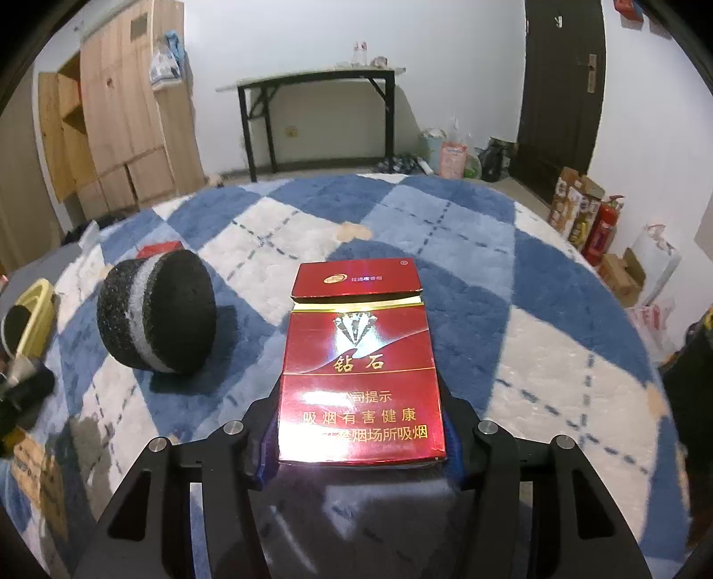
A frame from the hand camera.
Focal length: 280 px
the red cigarette pack @ (360, 401) span across: 0.055 meters
closer to camera (the blue checked blanket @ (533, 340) vs the red cigarette pack @ (360, 401)): the red cigarette pack
